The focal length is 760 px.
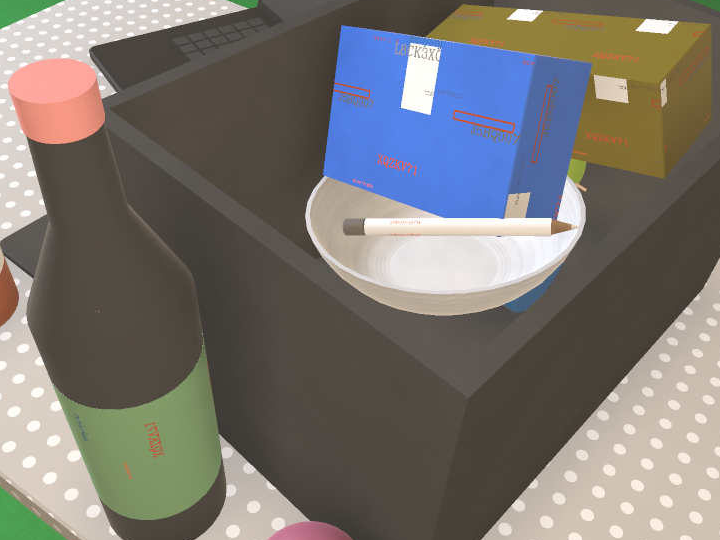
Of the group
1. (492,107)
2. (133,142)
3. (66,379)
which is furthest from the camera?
(492,107)

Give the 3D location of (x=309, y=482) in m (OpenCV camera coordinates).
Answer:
(-0.030, 0.125, 0.443)

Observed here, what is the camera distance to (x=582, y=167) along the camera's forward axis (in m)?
0.59

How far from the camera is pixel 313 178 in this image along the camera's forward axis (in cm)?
57.3

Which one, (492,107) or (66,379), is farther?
(492,107)

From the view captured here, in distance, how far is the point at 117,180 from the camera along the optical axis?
304 mm

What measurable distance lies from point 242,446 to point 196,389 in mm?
128

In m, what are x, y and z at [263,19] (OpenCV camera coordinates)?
(-0.116, -0.300, 0.910)

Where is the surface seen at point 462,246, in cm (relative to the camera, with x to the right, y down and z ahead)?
(7.5, -1.7, 55.2)

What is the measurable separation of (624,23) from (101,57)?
1.872 ft

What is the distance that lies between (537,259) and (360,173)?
0.439 feet

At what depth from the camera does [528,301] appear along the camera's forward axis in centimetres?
59.2

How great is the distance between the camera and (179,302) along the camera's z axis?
13.51 inches

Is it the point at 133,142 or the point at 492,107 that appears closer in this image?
the point at 133,142

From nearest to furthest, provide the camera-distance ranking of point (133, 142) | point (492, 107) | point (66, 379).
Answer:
point (66, 379) < point (133, 142) < point (492, 107)

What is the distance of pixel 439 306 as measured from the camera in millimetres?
447

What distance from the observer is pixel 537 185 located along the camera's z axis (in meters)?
0.44

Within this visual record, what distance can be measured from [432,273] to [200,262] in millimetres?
192

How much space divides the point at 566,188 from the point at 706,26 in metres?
0.13

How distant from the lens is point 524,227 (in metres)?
0.42

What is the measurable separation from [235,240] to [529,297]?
0.31m

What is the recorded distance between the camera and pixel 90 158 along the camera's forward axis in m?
0.28
